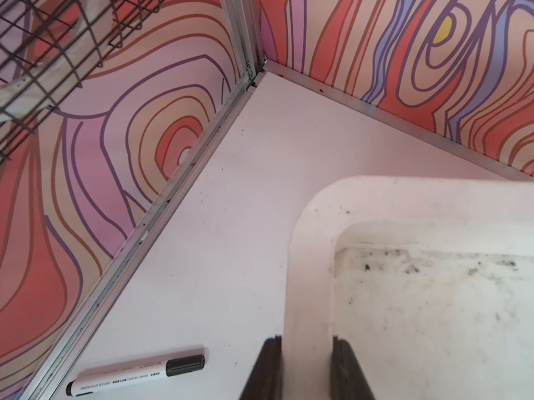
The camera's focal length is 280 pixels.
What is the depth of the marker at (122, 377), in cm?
29.2
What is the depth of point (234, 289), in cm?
34.9
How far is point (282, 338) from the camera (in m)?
0.082
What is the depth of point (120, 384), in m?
0.307
